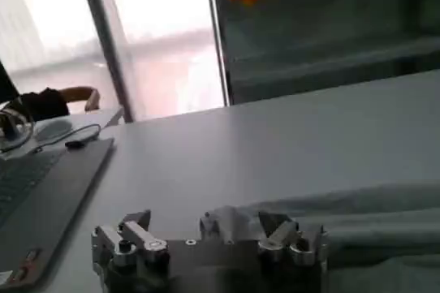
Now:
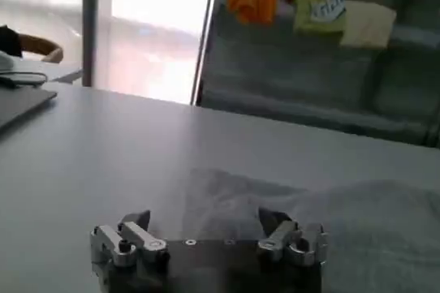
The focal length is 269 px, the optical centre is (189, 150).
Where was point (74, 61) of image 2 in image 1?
[111, 97]
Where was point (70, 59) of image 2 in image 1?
[107, 96]
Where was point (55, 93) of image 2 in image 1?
[112, 139]
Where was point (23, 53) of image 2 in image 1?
[68, 105]
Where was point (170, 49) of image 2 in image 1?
[187, 51]
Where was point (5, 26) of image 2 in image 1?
[47, 89]
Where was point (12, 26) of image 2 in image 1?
[52, 85]
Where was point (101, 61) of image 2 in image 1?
[132, 85]
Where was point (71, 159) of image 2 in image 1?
[146, 194]
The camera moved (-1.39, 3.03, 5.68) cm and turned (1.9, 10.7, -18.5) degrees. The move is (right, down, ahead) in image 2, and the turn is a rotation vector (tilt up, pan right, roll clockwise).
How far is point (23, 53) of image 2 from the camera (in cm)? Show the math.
Match in image 1: (68, 105)
Lens distortion: small
Corrected for the turn = (68, 105) rotated by (-1.9, -10.7, 18.5) degrees = (26, 62)
Parallax in y = 62 - 53 = 9 px, too small to triangulate
Depth by eye ≈ 156.7 cm
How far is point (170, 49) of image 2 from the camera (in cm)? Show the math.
Match in image 1: (187, 51)
Lens distortion: small
Corrected for the turn = (187, 51) rotated by (-1.9, -10.7, 18.5) degrees = (168, 57)
Parallax in y = 57 - 49 = 8 px, too small to triangulate
Depth by eye ≈ 160.8 cm
